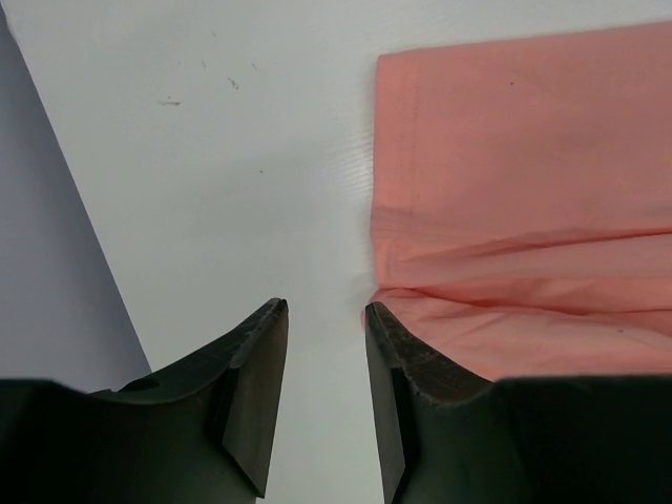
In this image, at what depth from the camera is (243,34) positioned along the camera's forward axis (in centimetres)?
26.3

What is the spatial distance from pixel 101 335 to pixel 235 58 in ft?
0.888

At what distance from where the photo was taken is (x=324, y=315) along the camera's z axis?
303 millimetres

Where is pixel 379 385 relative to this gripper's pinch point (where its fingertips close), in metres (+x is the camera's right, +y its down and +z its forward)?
(0.015, 0.013, -0.057)

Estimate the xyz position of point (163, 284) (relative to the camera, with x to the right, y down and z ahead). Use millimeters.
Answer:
(-150, 22, 350)

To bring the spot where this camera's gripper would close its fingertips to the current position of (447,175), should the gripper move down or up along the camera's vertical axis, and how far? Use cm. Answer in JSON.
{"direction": "up", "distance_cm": 6.5}

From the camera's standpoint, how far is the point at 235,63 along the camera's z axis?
0.271 metres

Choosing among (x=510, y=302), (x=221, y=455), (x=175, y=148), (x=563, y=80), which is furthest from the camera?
(x=175, y=148)

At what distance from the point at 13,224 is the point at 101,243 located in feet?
0.207

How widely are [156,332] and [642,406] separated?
0.390m

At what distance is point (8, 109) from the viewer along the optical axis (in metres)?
0.332

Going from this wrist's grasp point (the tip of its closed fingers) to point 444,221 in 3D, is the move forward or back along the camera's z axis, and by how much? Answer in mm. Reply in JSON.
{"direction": "forward", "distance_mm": 101}

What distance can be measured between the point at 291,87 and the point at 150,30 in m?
0.115

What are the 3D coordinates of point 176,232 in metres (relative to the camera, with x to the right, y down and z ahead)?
(-0.130, -0.020, 0.329)

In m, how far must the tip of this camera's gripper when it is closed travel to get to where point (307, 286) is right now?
0.153

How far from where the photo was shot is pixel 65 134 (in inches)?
13.34

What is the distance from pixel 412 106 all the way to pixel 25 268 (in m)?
0.321

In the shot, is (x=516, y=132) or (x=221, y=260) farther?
(x=221, y=260)

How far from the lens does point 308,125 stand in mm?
266

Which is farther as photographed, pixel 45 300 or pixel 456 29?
pixel 45 300

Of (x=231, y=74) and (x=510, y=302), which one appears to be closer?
(x=510, y=302)

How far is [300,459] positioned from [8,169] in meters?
0.338

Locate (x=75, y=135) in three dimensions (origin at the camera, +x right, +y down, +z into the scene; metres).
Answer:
(-0.218, -0.101, 0.336)

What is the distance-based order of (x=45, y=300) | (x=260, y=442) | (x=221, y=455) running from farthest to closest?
(x=45, y=300) > (x=260, y=442) > (x=221, y=455)

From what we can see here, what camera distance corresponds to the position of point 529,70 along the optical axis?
0.697 ft

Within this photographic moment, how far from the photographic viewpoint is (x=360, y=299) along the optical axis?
28.9 cm

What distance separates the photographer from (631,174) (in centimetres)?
20.8
